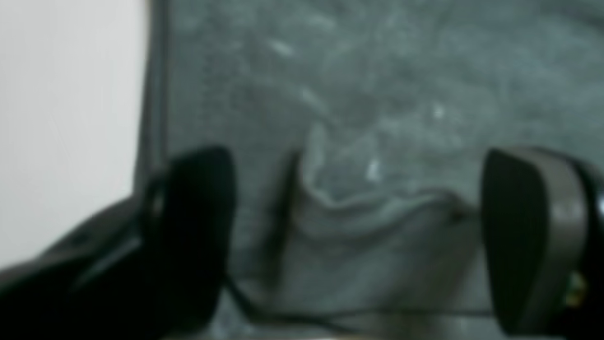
Query: Please tell me the depth of pixel (135,161) as seen from the camera.
(1) 28.6 centimeters (2) 62.7 centimeters (3) 13.0 centimeters
Result: 3
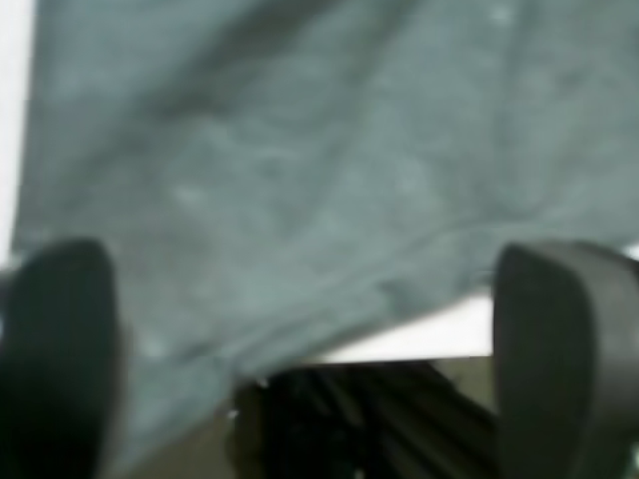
Query: Please tell me the depth of pixel (320,86) as seen from the camera.
(1) 44.0 centimeters (2) 15.3 centimeters (3) 25.9 centimeters
Result: 2
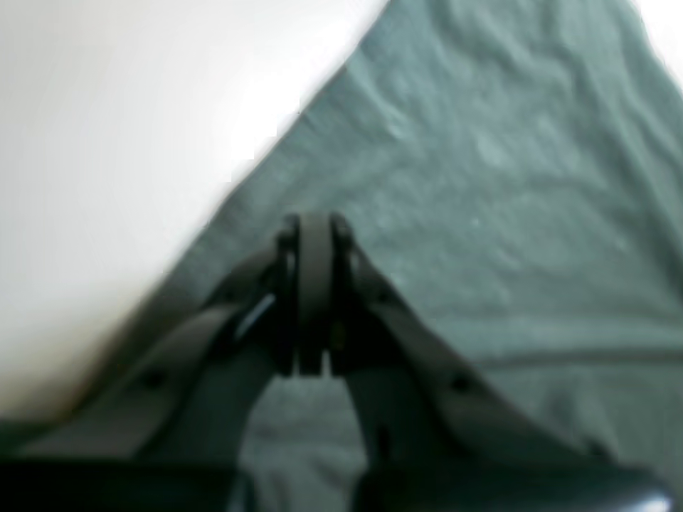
Query: Please tell me the depth of pixel (564,175) as seen from the camera.
(1) 53.4 centimeters (2) 26.0 centimeters
Result: 2
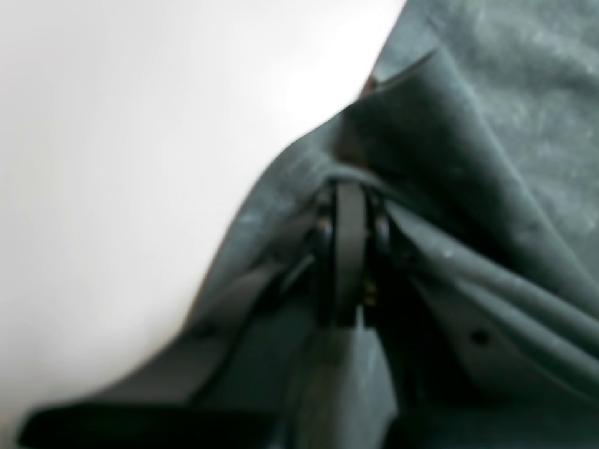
Query: Please tell me the depth of pixel (60,171) as seen from the camera.
(1) 10.1 centimeters (2) 2.5 centimeters (3) 6.4 centimeters (4) 4.0 centimeters
Result: 1
